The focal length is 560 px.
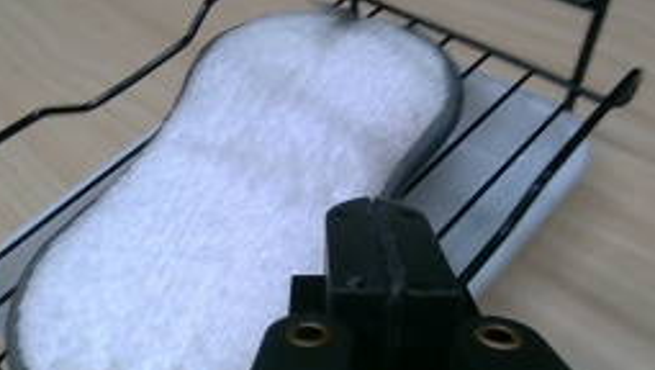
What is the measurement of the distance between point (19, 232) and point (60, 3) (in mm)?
201

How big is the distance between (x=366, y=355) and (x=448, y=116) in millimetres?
114

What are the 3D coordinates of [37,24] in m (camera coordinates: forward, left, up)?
(0.328, 0.172, 0.095)

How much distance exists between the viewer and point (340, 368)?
0.063 meters

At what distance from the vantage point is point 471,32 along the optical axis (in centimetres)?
26.9

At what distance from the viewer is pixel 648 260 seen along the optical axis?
185 mm

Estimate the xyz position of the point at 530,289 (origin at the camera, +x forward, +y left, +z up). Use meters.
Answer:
(0.184, -0.067, -0.034)

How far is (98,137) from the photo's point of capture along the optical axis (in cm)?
25.9

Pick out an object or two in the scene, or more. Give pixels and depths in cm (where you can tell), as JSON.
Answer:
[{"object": "white tray", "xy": [556, 127], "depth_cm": 19.4}, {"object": "black wire rack", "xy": [91, 106]}, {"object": "white peanut-shaped sponge", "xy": [247, 204]}]

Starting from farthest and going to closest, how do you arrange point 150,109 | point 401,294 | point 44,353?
1. point 150,109
2. point 44,353
3. point 401,294

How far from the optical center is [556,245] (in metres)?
0.193

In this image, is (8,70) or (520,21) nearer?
(520,21)

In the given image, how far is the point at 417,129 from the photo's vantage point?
0.561 ft

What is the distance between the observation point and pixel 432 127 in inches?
6.79

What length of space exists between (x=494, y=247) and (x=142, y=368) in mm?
91

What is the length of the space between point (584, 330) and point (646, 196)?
0.196ft

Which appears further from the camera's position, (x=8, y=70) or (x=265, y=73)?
(x=8, y=70)

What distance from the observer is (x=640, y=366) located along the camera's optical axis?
0.164 m
